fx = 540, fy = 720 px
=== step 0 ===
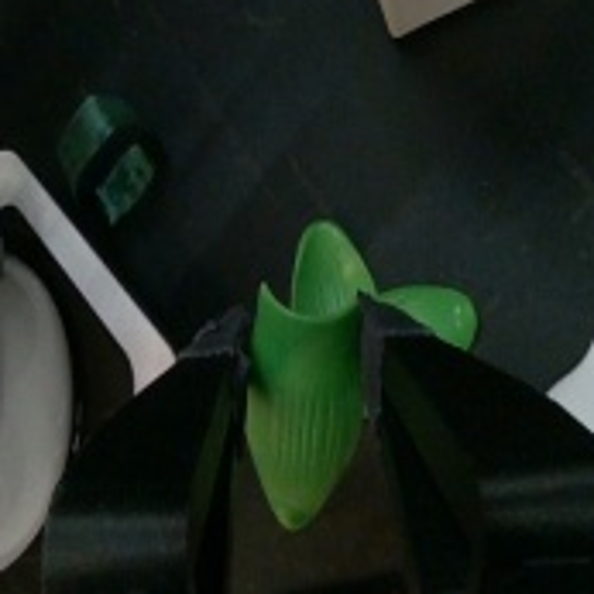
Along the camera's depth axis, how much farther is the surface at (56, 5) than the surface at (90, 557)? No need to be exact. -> 210 millimetres
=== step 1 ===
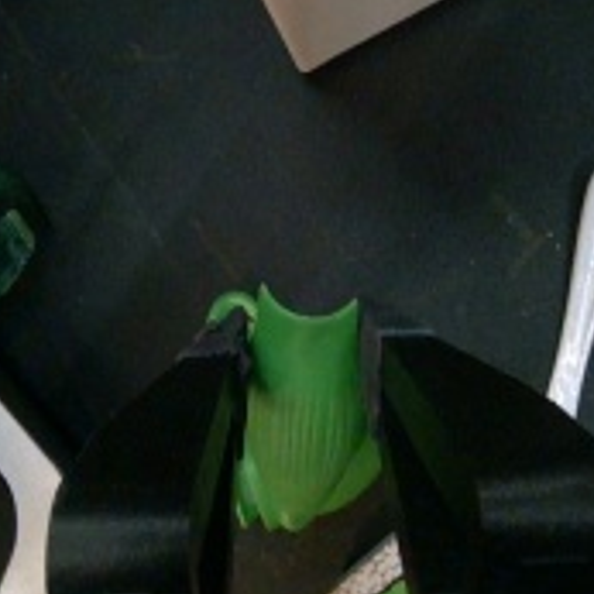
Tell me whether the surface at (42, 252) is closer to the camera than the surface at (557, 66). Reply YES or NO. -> NO
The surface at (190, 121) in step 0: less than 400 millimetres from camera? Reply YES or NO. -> YES
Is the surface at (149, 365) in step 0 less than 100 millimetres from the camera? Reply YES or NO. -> NO
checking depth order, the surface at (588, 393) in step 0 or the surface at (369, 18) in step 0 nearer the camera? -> the surface at (588, 393) in step 0
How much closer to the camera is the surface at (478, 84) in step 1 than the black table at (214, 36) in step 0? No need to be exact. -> 61 millimetres
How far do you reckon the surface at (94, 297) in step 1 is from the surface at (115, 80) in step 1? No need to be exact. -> 66 millimetres
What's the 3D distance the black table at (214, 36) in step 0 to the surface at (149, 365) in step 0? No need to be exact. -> 114 millimetres
